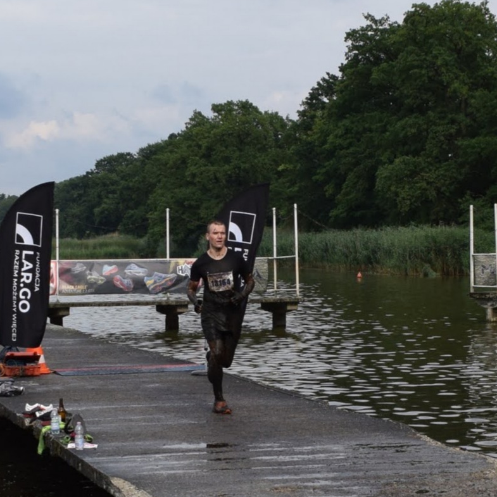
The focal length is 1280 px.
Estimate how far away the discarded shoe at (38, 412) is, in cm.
1161.7
